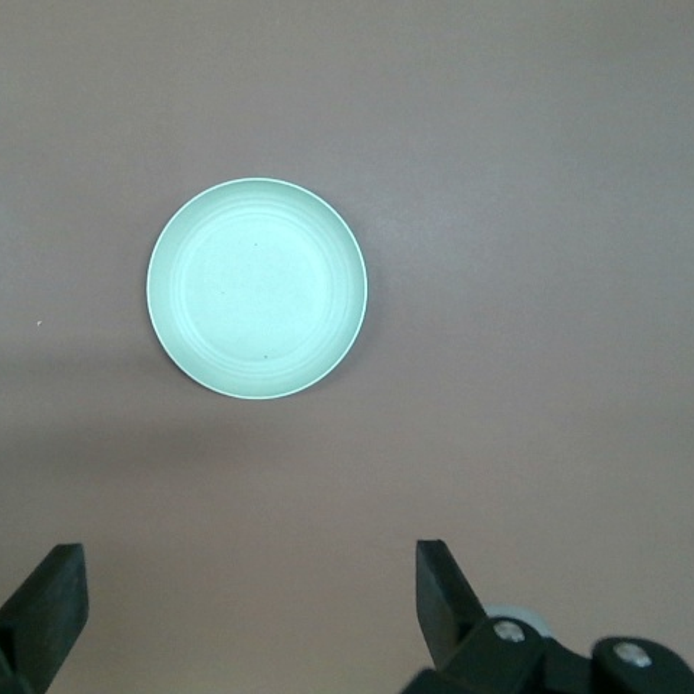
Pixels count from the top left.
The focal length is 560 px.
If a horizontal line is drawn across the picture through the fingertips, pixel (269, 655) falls below it.
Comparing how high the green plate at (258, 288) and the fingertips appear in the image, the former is higher.
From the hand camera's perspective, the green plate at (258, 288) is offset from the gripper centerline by 7.4 cm up.
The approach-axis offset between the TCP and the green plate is 43.6 cm.
